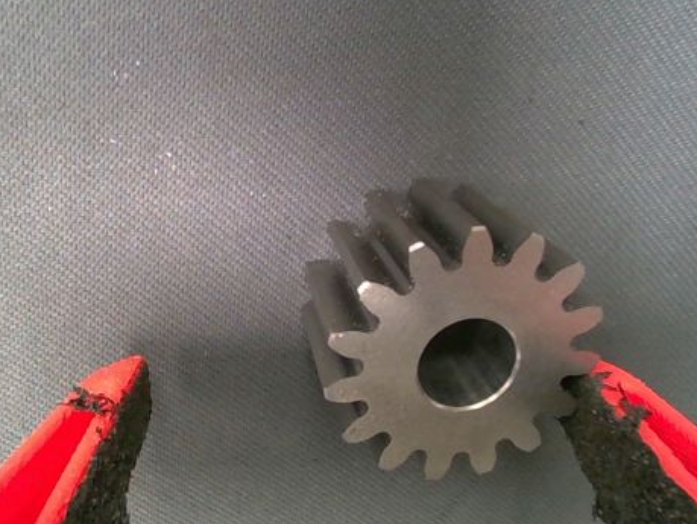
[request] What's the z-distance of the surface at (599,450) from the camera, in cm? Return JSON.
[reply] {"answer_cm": 9.2}
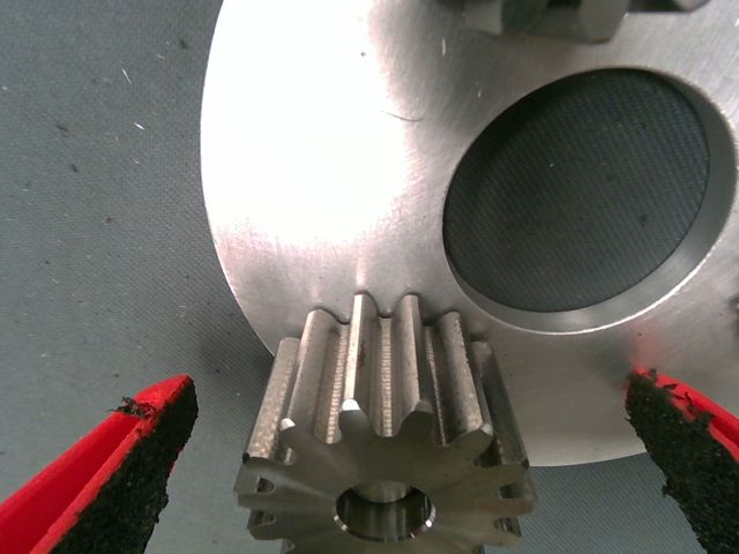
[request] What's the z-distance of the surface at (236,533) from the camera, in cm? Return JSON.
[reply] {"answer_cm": 14.9}
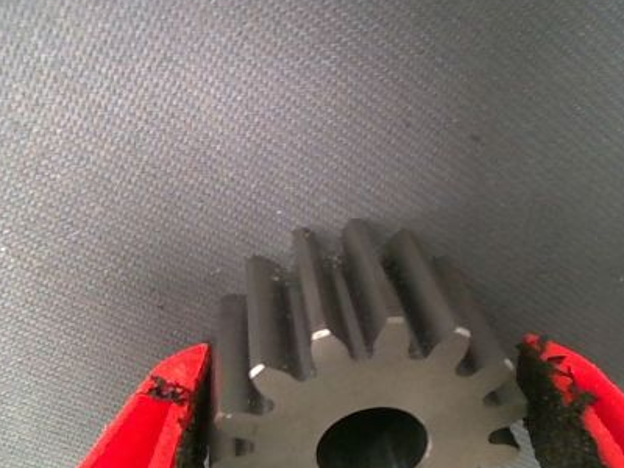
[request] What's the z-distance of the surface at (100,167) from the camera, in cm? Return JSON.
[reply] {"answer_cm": 8.0}
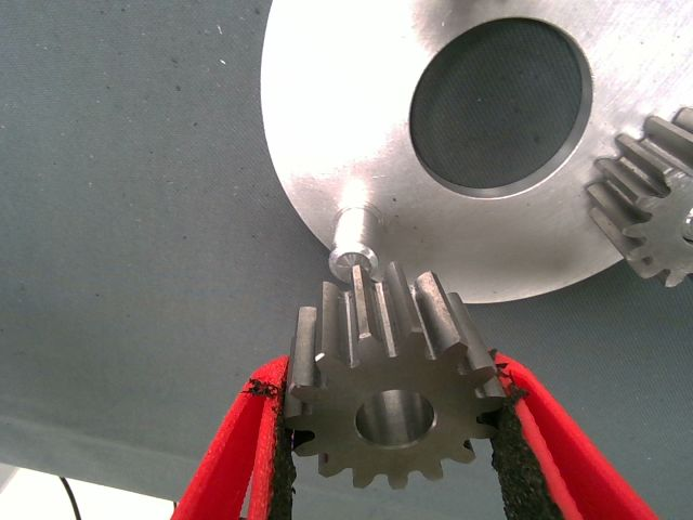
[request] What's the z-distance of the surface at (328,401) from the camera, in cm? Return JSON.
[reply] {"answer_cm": 7.6}
